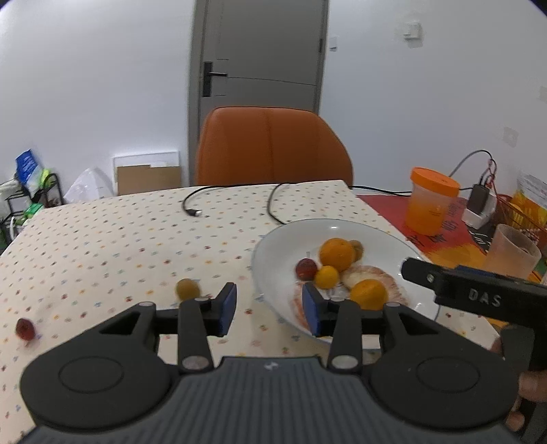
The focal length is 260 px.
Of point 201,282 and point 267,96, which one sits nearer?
point 201,282

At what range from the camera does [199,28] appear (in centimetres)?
114.9

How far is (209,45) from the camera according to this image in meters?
1.233

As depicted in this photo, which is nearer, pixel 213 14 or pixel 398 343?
pixel 398 343

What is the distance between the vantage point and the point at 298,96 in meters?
1.559

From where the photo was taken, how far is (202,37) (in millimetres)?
1190

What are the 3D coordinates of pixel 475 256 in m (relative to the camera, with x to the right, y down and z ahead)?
(0.386, 0.053, 0.366)

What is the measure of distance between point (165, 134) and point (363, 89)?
48.03 inches

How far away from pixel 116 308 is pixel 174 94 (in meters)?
1.518

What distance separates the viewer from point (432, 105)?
2.499 ft

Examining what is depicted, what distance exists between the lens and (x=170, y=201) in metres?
0.438

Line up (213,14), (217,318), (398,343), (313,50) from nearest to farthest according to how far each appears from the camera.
(398,343) < (217,318) < (213,14) < (313,50)

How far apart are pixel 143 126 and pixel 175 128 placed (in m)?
0.217

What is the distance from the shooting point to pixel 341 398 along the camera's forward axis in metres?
0.046

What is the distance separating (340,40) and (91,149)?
1751mm

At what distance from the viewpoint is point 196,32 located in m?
1.161

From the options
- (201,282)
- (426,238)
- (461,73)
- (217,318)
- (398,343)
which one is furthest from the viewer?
(461,73)

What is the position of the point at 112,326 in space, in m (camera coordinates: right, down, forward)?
(-0.056, 0.035, 0.072)

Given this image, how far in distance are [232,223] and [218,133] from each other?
11.64 inches

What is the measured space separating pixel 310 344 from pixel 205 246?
18.8 cm

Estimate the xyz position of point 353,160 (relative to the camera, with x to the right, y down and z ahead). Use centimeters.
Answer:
(46.7, -38.8, 135.6)

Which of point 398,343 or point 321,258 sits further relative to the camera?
point 321,258

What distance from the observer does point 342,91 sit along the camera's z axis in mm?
1341
